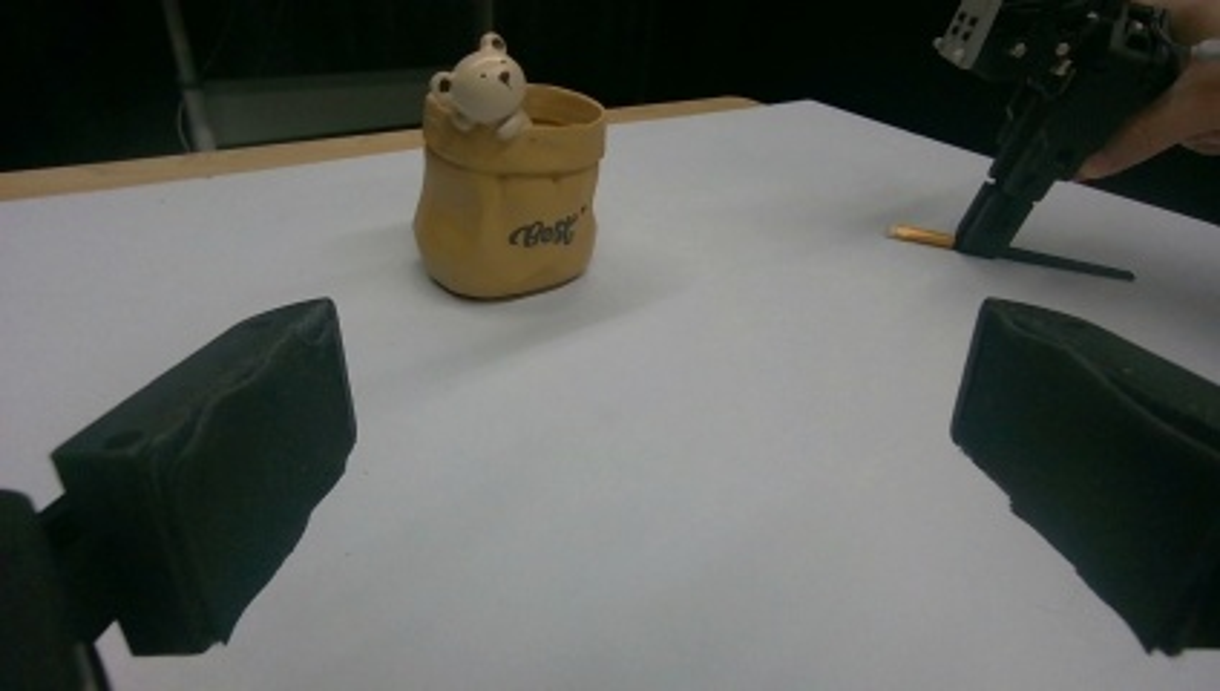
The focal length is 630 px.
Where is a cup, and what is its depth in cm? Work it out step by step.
Location: (507, 202)
Endpoints: (501, 298), (519, 65)
Span in the image = sqrt((519 - 501)^2 + (298 - 65)^2) = 234 px
Real span: about 9.6 cm
Depth = focal length * real span / span in the image = 630 * 9.6 / 234 = 25.8 cm
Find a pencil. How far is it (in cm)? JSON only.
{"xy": [922, 234], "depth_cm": 39.4}
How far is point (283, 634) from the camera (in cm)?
15.1
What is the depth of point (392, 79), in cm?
171.3
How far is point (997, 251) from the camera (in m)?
0.382
